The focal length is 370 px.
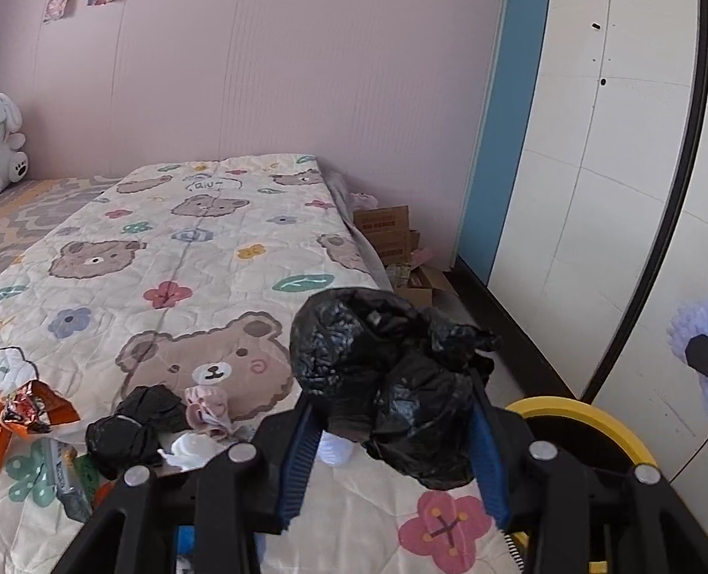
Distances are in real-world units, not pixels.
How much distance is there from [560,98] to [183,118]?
1.56 meters

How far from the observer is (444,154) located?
5.351 feet

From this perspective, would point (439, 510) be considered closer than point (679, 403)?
Yes

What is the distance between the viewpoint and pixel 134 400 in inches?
12.02

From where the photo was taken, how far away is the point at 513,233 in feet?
4.37

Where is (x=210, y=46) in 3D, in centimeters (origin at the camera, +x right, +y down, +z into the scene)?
(-66.8, -106.1, 127.6)

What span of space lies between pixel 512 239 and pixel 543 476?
1423 mm

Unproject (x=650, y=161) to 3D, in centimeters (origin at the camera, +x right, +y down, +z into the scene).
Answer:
(74.1, -33.0, 65.8)

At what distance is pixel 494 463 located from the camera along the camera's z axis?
0.238ft

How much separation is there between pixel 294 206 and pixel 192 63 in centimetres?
100.0

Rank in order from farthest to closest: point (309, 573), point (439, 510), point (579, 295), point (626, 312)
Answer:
point (579, 295) > point (626, 312) > point (439, 510) > point (309, 573)

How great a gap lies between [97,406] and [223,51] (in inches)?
61.22

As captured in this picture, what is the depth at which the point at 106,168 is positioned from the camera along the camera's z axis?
1.46 m

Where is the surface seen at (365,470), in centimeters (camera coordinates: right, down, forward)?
(0.7, 16.7, 30.3)

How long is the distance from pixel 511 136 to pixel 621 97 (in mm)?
622

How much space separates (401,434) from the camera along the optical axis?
9.2 centimetres

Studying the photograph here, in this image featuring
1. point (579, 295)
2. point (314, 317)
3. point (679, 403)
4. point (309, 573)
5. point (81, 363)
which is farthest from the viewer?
point (579, 295)

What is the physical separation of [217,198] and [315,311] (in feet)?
3.57

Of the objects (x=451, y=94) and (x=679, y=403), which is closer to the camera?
(x=679, y=403)

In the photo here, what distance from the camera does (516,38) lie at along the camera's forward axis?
3.961 feet

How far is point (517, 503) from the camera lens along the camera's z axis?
0.197 ft

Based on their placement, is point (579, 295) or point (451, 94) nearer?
point (579, 295)

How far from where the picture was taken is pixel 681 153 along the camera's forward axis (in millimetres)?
555
